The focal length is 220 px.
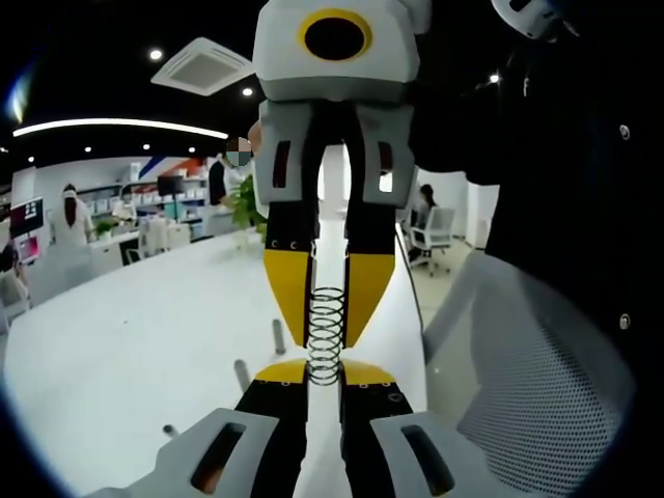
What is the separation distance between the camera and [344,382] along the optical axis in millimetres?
82

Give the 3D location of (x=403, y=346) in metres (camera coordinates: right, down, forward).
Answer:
(0.118, 0.143, 0.317)

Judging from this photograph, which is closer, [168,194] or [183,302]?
[183,302]

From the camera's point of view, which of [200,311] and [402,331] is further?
[200,311]

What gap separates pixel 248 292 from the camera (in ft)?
1.732

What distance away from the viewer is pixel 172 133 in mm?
3527

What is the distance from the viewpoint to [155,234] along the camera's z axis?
6.976ft

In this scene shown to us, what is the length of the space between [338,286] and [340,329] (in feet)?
1.503

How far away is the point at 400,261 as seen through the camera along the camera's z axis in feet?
2.475

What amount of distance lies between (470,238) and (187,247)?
493.7cm

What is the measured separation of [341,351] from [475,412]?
8.50 inches

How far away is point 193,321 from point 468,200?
5356 mm

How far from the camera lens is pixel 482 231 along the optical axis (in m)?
3.578

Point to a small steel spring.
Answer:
(326, 335)

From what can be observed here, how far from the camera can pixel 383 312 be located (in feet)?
1.390

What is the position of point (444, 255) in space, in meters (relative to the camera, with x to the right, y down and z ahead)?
(2.150, -0.011, 3.708)

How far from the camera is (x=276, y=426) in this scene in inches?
1.93

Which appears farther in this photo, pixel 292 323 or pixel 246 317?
pixel 246 317
